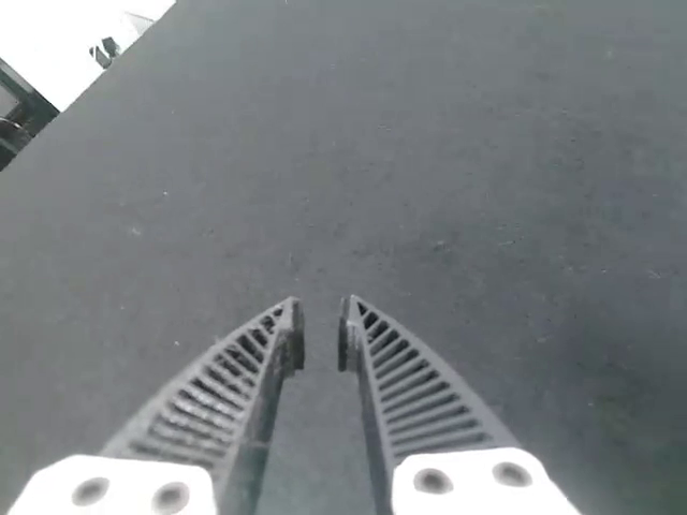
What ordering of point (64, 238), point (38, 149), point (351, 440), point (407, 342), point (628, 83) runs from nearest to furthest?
1. point (407, 342)
2. point (351, 440)
3. point (628, 83)
4. point (64, 238)
5. point (38, 149)

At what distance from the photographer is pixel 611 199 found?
19.5 cm

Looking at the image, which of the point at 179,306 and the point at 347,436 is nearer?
the point at 347,436

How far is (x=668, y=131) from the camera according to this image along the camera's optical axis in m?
0.198

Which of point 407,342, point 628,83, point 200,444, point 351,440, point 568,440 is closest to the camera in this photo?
point 200,444

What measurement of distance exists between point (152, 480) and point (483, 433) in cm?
5.5

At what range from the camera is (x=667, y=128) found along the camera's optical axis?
199 millimetres

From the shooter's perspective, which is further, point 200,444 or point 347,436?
point 347,436

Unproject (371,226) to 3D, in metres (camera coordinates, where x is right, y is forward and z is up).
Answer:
(0.017, 0.233, 0.011)

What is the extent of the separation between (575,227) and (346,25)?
19.6 cm

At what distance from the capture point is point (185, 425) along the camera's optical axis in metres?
0.087

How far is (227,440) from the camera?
85 mm

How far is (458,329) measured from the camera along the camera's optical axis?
7.66 inches

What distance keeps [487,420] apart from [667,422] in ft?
0.349

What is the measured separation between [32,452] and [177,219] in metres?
0.142

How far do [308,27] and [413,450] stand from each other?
0.986 ft

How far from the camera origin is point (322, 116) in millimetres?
280

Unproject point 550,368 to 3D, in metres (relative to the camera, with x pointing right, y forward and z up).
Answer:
(0.076, 0.176, -0.043)

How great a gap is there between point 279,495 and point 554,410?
10.8 cm

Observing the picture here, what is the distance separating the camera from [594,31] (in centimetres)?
23.4

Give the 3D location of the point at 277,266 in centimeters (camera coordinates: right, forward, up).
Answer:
(-3.0, 24.4, -0.8)

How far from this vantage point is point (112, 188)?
0.326m

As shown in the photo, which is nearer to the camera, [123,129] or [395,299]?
[395,299]
